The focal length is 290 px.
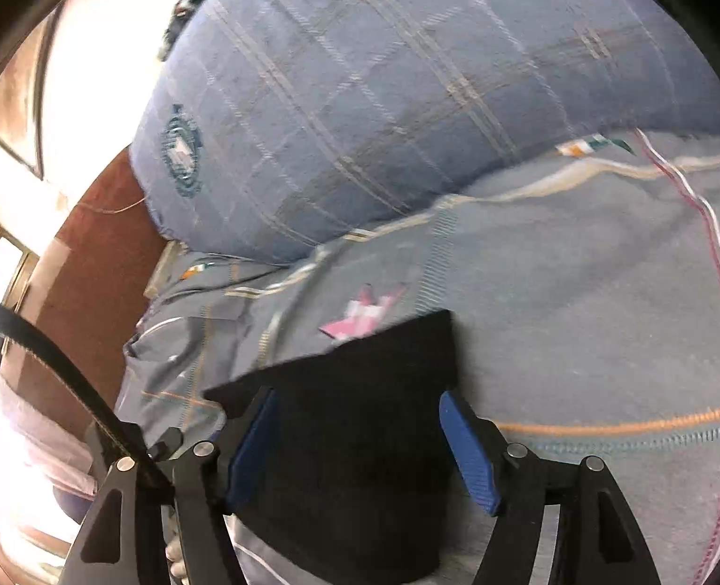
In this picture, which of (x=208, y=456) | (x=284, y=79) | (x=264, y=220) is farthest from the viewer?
(x=264, y=220)

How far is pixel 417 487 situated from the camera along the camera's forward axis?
0.13 m

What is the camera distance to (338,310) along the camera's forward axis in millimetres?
299

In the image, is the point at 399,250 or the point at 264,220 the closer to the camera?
the point at 399,250

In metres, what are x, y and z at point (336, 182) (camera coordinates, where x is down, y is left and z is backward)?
(-0.134, 0.029, -0.335)

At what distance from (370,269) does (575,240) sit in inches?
7.88

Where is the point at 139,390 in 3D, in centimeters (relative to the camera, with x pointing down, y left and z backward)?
(16.1, 38.3, -37.2)

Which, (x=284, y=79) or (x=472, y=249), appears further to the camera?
(x=284, y=79)

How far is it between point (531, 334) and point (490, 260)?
0.234 ft

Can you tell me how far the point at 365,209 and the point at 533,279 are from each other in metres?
0.24

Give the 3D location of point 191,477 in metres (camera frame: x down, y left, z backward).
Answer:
(0.050, 0.047, -0.057)

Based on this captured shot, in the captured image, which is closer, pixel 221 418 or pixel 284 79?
pixel 284 79

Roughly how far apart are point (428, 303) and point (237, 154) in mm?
332

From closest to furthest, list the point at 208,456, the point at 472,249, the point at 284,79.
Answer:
1. the point at 208,456
2. the point at 472,249
3. the point at 284,79

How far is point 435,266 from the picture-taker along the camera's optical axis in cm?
23.9

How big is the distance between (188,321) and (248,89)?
366 millimetres

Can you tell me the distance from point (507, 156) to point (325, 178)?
211 mm

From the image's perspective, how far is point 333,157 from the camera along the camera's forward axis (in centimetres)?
31.2

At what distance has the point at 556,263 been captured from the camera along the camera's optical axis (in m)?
0.16

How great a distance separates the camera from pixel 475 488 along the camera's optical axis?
0.07 metres

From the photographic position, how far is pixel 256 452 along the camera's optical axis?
8.4 cm

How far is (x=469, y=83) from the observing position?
0.20m

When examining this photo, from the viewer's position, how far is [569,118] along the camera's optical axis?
186 millimetres
